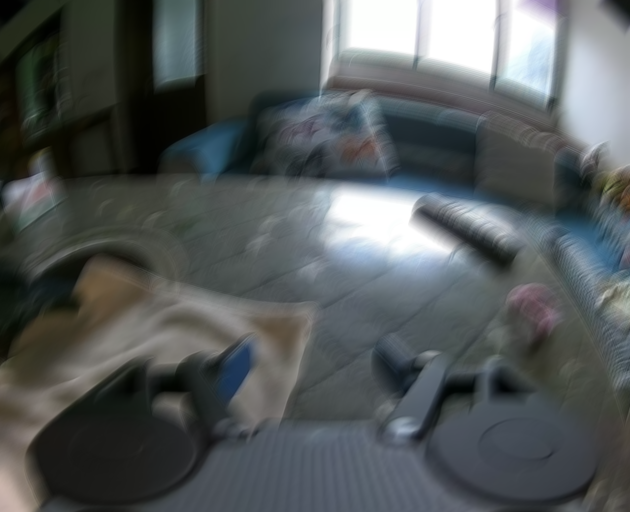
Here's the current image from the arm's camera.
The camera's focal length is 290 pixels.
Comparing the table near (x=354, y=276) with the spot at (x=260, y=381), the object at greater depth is the table near (x=354, y=276).
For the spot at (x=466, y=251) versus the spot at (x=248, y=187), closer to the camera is the spot at (x=466, y=251).
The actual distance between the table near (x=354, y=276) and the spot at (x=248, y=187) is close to 262 mm.
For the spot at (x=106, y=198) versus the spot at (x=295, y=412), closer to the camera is the spot at (x=295, y=412).
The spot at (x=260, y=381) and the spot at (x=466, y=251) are 286 mm apart.
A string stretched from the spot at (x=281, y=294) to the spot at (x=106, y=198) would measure 437 mm.
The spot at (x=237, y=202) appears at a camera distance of 407 mm.
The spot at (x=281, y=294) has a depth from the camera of 263 mm.
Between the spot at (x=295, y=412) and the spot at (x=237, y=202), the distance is 318 mm.
